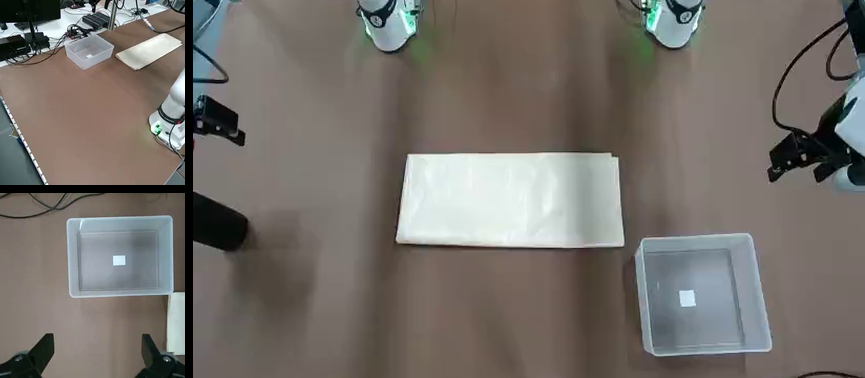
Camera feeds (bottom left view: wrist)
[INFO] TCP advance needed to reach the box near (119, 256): 0.421 m
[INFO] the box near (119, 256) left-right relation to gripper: right
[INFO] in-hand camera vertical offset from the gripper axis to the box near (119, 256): up 0.114 m
